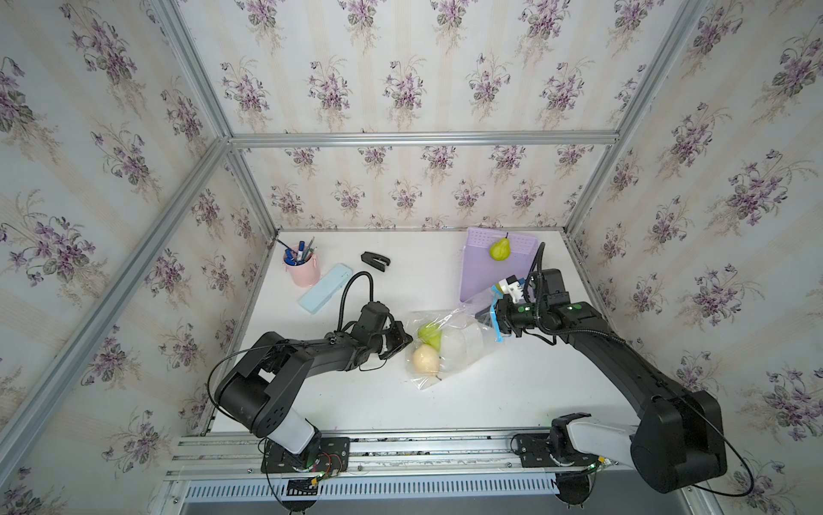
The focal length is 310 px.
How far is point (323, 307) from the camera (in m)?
1.00
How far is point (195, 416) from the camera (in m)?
0.83
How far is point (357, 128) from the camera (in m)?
0.96
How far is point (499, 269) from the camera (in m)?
1.09
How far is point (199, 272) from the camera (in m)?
0.86
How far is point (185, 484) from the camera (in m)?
0.71
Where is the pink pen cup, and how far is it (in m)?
(307, 274), 1.028 m
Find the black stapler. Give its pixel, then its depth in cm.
(369, 258), 111.7 cm
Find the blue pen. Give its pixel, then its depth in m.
(301, 244), 1.017 m
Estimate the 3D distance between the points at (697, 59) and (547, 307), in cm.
69.9
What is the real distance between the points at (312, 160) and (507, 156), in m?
0.65
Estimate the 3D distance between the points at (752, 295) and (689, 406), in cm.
40.6
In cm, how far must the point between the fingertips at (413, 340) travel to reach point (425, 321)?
6.5
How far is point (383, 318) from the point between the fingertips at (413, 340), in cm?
19.6
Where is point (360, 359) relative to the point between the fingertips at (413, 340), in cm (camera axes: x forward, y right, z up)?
-21.6, -11.6, 1.3
